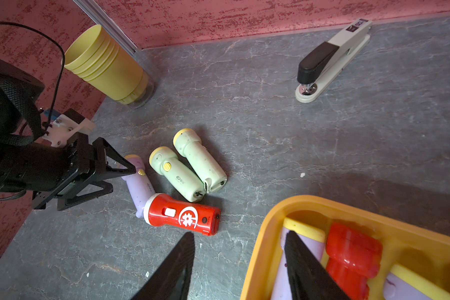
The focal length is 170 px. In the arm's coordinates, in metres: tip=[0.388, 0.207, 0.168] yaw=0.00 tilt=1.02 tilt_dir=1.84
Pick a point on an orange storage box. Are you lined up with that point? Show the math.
Orange storage box: pixel (430, 249)
Where the gripper would land, going straight down: (277, 245)
Offset right in the picture ≈ 0.131 m
Offset up in the picture ≈ -0.002 m
Picture right, in the arm's axes = (cos(yaw), sin(yaw)) = (cos(0.00), sin(0.00)) = (1.000, 0.000)
Picture up, in the arm's axes = (-sin(yaw), cos(yaw)) = (0.000, 1.000)
Move = offset right × picture right + offset up × picture up = 0.131 × (1.000, 0.000) + (-0.002) × (0.000, 1.000) = (0.131, -0.002) m
Target = tip + move = (0.388, 0.207) + (0.131, -0.002) = (0.519, 0.205) m
Distance to move = √(0.131² + (-0.002)²) = 0.131 m
Lined up (within 0.02 m)? 0.131 ≥ 0.02, so no
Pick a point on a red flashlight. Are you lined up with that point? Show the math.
Red flashlight: pixel (194, 217)
Where the gripper would land, going straight down: (277, 245)
Offset right in the picture ≈ -0.117 m
Offset up in the picture ≈ 0.033 m
Picture right, in the arm's axes = (cos(yaw), sin(yaw)) = (cos(0.00), sin(0.00)) = (1.000, 0.000)
Picture up, in the arm's axes = (-sin(yaw), cos(yaw)) = (0.000, 1.000)
Move = offset right × picture right + offset up × picture up = -0.117 × (1.000, 0.000) + 0.033 × (0.000, 1.000) = (-0.117, 0.033) m
Target = tip + move = (0.388, 0.207) + (-0.117, 0.033) = (0.271, 0.240) m
Distance to move = √((-0.117)² + 0.033²) = 0.122 m
Lined up (within 0.02 m)? 0.122 ≥ 0.02, so no
